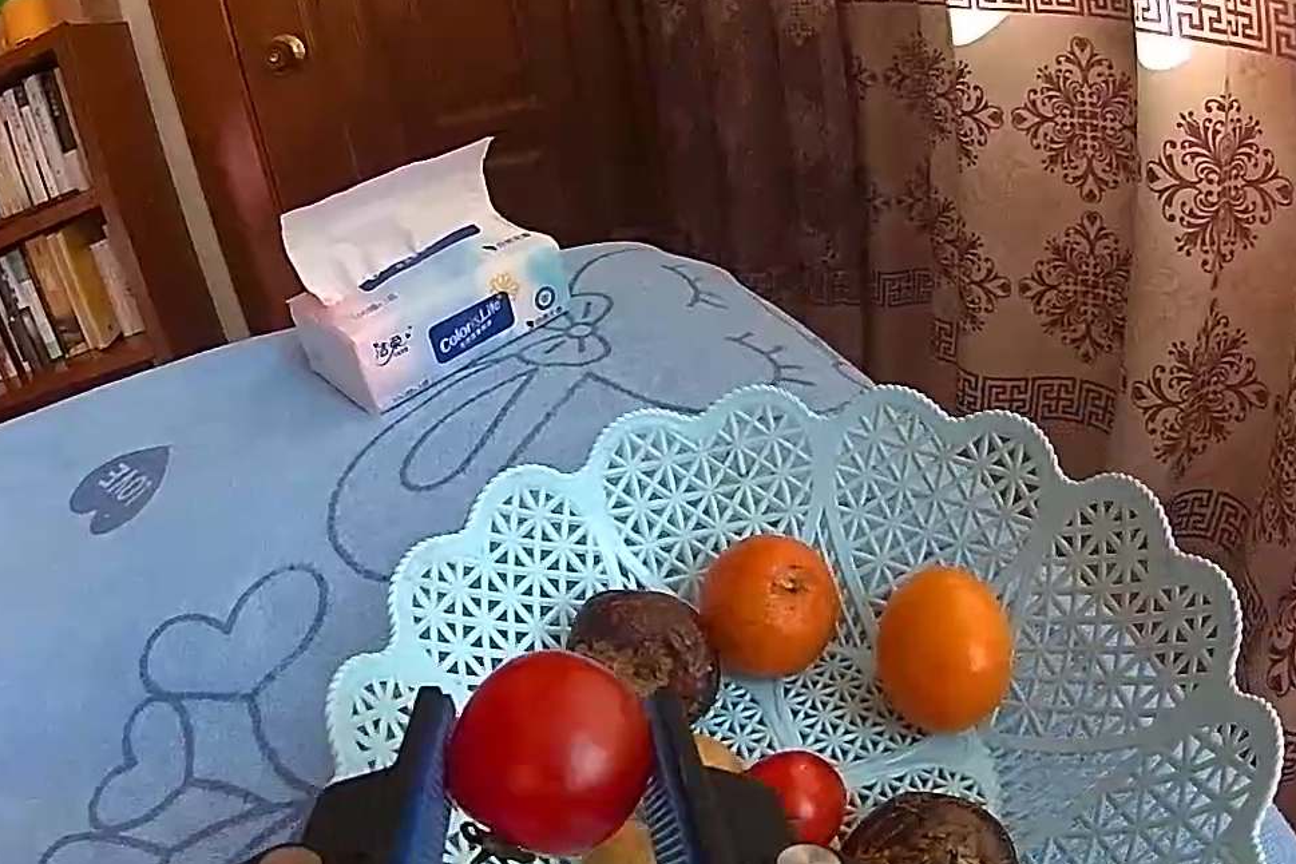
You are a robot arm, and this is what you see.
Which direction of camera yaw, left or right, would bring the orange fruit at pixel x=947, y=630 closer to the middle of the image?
right
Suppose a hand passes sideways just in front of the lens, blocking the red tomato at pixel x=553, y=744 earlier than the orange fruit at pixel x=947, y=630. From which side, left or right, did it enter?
left
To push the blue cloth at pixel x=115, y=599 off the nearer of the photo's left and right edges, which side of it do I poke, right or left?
right
